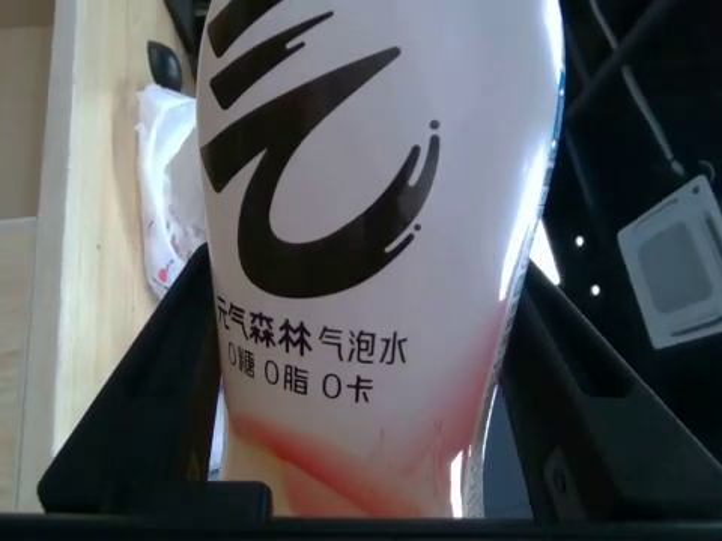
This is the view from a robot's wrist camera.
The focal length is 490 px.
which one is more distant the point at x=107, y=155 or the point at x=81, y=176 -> The point at x=107, y=155
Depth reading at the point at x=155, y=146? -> 0.500 metres
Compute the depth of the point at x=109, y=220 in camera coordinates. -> 0.427 metres
